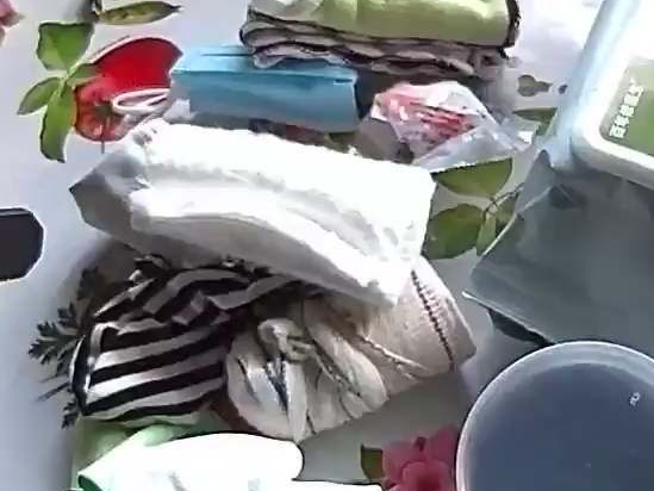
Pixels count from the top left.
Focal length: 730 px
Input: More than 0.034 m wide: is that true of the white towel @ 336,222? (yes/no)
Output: yes
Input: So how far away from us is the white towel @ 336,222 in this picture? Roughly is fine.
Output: about 0.23 m
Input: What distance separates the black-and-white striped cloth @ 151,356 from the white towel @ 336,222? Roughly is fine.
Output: about 0.09 m
